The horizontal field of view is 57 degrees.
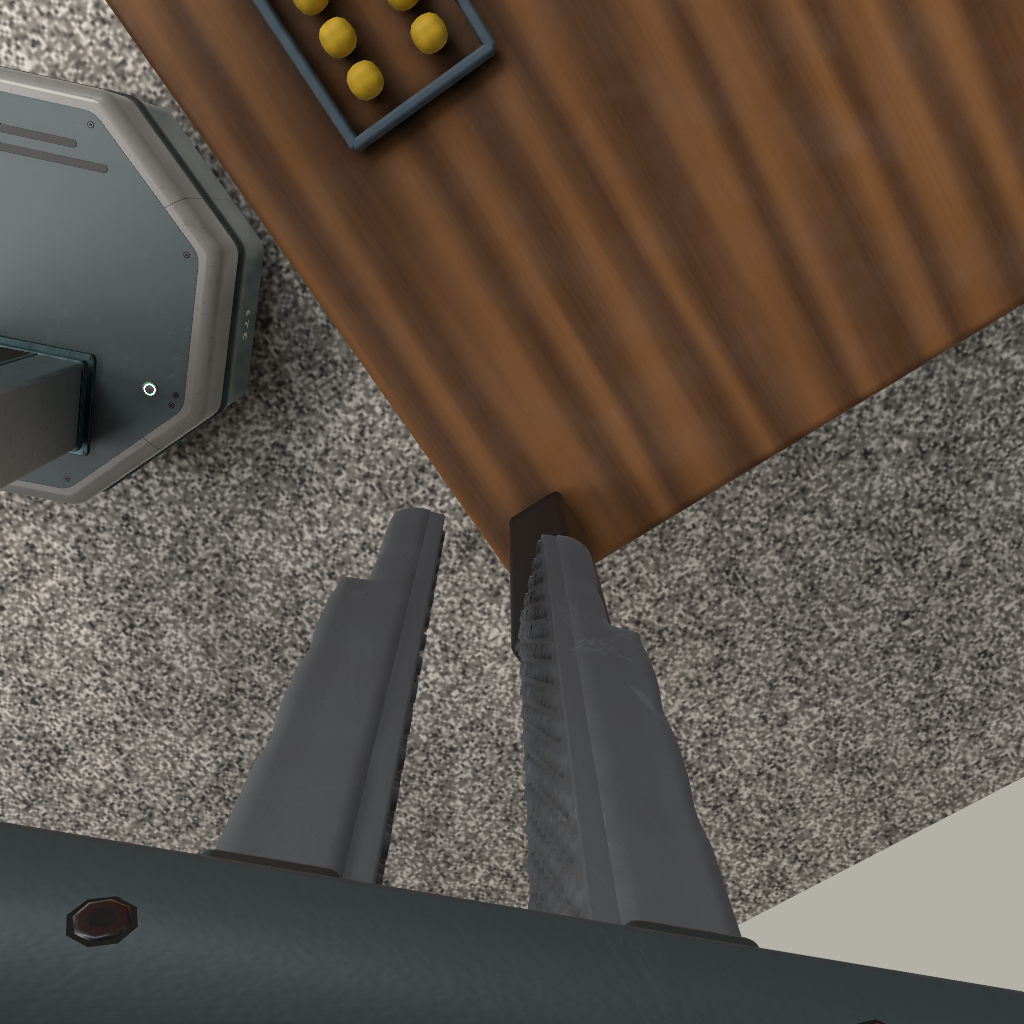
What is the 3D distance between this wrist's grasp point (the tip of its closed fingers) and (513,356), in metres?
0.530

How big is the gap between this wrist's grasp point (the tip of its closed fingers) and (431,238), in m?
0.535

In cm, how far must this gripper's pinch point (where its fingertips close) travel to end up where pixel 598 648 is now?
6.1

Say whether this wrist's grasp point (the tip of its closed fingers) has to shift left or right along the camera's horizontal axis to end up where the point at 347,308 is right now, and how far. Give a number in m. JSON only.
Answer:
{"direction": "left", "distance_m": 0.119}

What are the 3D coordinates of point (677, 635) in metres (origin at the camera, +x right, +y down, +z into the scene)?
(0.294, 0.219, 1.656)

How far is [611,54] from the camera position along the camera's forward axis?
2.154 feet

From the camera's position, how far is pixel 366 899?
0.241ft

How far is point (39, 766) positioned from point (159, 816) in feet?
0.774

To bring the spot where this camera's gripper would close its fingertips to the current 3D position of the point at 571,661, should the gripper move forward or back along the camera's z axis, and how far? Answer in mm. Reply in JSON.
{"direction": "back", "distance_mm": 61}

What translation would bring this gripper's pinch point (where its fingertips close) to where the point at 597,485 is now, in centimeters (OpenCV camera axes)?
(7.5, -3.5, 54.5)

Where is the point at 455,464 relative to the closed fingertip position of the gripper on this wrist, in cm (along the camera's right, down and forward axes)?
(-3.9, -5.1, 53.9)

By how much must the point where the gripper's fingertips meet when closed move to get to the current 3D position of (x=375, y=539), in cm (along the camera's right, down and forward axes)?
(-22.7, 3.4, 138.8)

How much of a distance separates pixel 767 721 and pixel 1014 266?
116.0 cm

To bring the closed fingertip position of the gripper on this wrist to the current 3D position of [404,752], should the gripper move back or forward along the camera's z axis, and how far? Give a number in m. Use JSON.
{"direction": "back", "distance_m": 0.091}

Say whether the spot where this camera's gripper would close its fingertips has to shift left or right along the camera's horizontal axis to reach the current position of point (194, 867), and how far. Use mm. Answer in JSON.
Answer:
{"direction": "left", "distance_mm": 18}

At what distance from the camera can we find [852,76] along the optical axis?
0.662 m

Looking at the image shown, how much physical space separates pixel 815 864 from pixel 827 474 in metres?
0.785

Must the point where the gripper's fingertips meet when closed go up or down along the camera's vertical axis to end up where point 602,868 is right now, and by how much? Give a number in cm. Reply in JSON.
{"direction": "down", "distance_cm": 2.5}

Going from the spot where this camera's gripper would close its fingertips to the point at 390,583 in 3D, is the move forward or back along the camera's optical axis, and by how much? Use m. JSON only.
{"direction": "back", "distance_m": 0.049}

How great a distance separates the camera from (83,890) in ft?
0.224
